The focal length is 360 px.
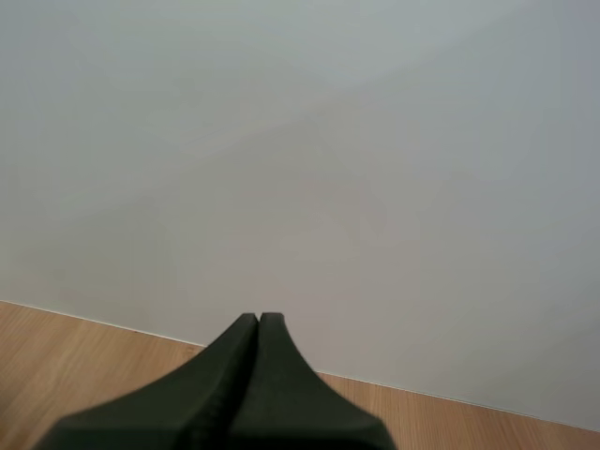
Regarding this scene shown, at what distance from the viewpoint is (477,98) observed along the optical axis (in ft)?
0.791

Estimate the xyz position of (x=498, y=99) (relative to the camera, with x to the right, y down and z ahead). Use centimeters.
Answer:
(13.1, -8.6, 24.0)

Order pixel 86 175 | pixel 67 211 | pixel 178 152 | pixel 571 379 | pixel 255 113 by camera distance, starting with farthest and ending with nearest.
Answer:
pixel 571 379
pixel 67 211
pixel 86 175
pixel 178 152
pixel 255 113

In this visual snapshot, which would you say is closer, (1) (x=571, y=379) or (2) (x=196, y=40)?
(2) (x=196, y=40)

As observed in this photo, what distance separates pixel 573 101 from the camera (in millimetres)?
235

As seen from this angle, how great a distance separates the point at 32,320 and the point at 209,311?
0.216 m

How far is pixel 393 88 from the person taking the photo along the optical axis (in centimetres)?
24.4

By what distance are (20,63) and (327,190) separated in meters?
0.245

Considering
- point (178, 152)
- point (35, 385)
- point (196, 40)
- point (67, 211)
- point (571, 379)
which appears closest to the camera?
point (196, 40)

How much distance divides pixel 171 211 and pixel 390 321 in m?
0.238

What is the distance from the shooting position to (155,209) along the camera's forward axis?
32.5cm

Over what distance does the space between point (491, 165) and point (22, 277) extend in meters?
0.484

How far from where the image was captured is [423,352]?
391 mm

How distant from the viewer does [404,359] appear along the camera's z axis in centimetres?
40.1

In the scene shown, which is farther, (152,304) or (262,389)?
(152,304)

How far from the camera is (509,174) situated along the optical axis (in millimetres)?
268

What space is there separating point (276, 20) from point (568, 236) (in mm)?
278

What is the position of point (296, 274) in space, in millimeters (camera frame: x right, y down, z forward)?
(-5, 43, 348)

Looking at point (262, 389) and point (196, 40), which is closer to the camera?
point (262, 389)

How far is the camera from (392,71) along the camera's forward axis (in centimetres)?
23.8

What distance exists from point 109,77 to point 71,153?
0.082 meters

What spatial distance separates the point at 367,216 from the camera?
0.302 meters

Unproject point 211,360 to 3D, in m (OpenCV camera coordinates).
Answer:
(-0.020, 0.029, 0.079)
